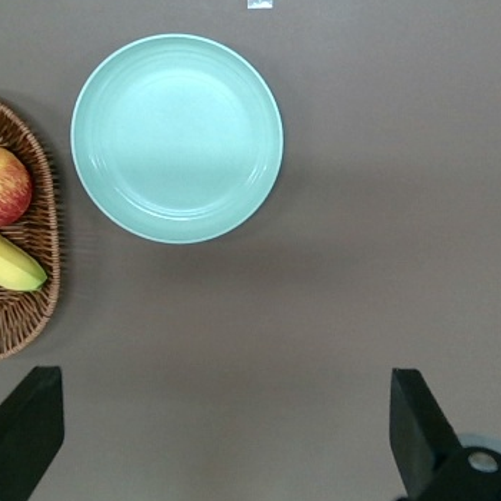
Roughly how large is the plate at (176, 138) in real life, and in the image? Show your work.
Physical size ≈ 19.9 cm
Edge pixels: (70, 139), (284, 139)
Size in pixels = 284 − 70 = 214 px
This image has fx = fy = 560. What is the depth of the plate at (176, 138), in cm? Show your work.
Depth = focal length × physical size ÷ size in pixels = 560 × 19.9 ÷ 214 = 52.1 cm
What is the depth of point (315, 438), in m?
0.609
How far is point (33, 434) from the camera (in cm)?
13.1
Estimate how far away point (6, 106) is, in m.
0.494
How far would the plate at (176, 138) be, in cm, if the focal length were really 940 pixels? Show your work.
Depth = focal length × physical size ÷ size in pixels = 940 × 19.9 ÷ 214 = 87.4 cm
